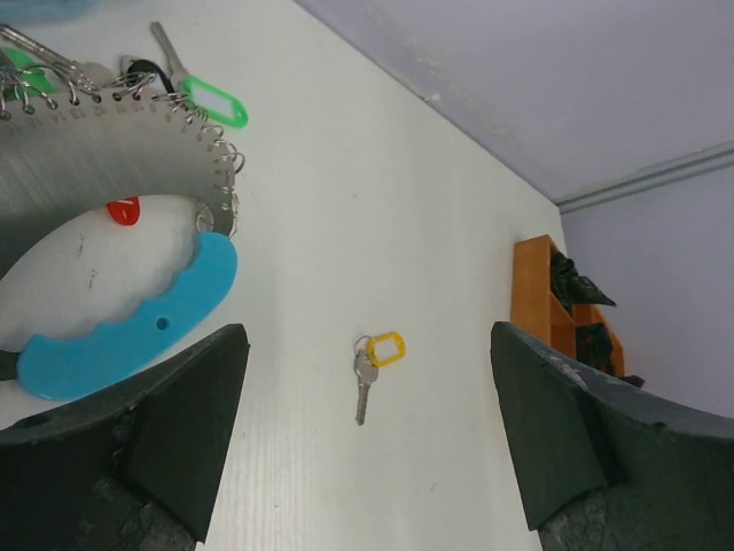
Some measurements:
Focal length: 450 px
Quick one, camera's view: which side of the green-tagged key located at x=225, y=109 is farther from the gripper, right or left?
[A] right [B] left
[B]
If the arm slides the green-tagged key located at x=225, y=109 to the left in the image, does that move it toward or away from the yellow-tagged key located at x=385, y=349?
[A] away from [B] toward
[A]
